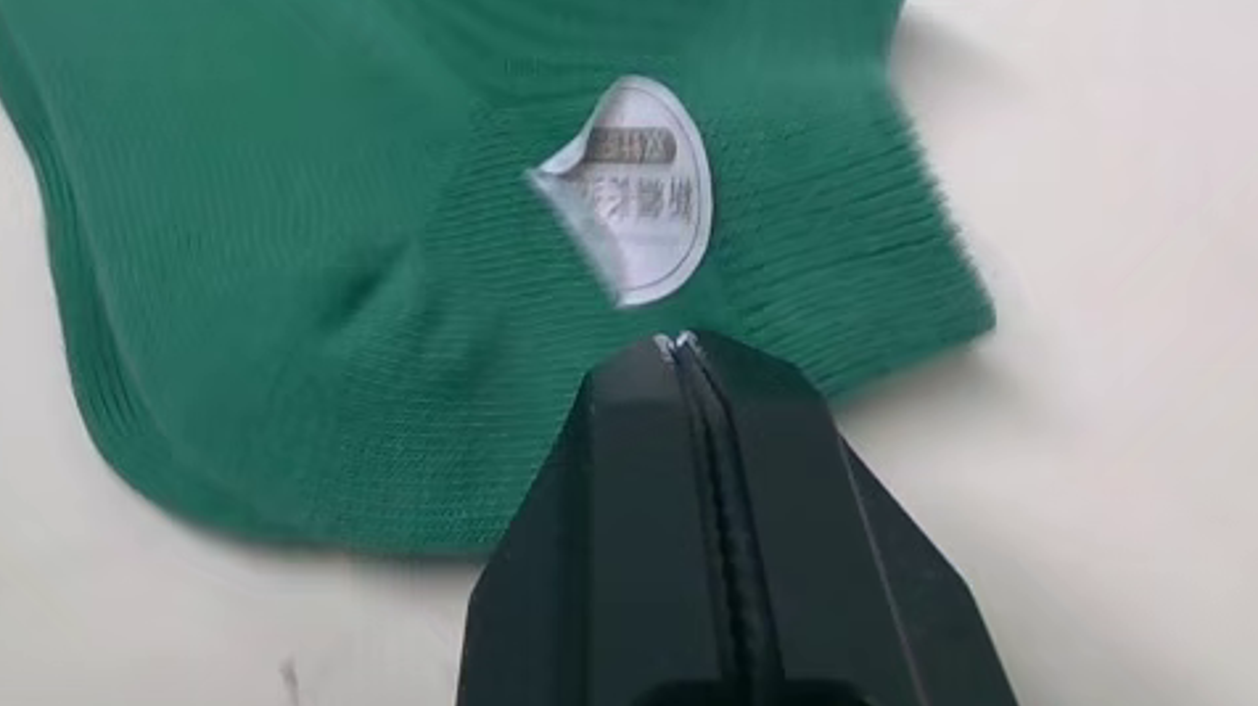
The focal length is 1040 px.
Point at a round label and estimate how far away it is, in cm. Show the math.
Location: (635, 189)
Endpoints: (574, 237), (704, 146)
Apparent size = sqrt((704 - 574)^2 + (237 - 146)^2) = 159 px
Real size: about 1.7 cm
Distance from the camera = focal length * real size / apparent size = 1040 * 1.7 / 159 = 11.1 cm
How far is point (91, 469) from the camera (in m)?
0.113
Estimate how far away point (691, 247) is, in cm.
11.0
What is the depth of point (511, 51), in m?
0.124
